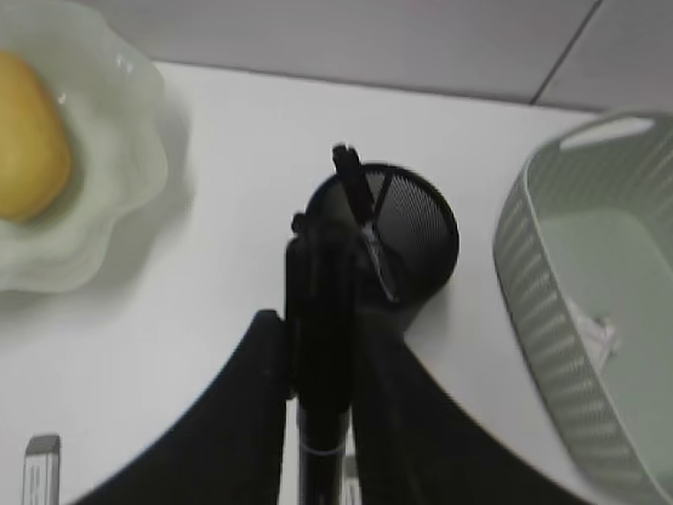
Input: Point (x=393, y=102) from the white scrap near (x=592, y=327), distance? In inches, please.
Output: 8.2 in
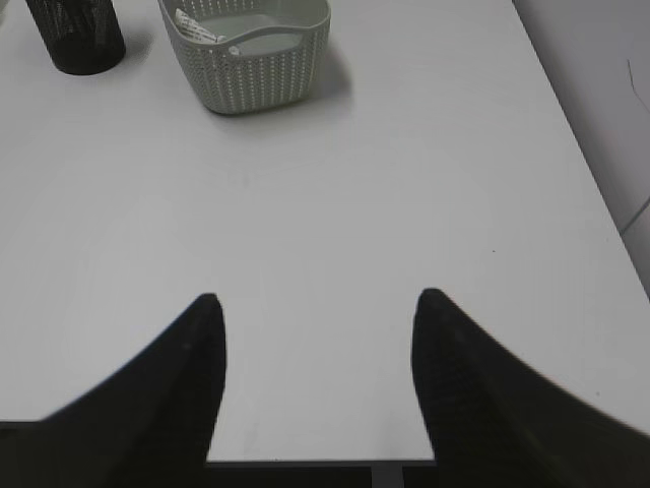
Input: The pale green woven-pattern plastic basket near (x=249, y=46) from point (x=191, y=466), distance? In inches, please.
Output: 16.7 in
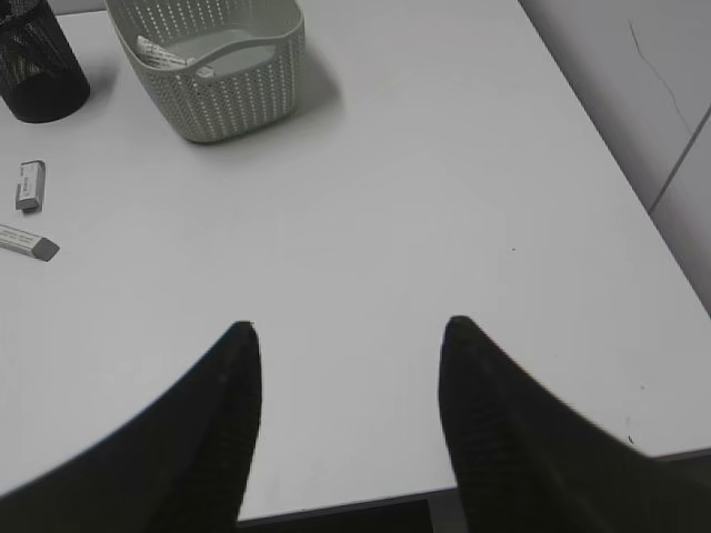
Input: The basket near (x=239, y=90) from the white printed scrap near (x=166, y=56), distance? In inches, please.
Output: 4.7 in
